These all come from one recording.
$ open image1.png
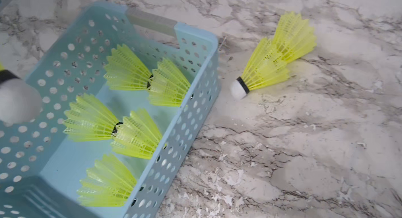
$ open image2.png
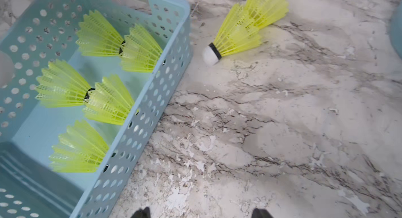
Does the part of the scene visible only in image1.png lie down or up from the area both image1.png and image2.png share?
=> up
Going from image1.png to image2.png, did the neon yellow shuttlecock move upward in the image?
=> yes
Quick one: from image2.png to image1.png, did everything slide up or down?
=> down
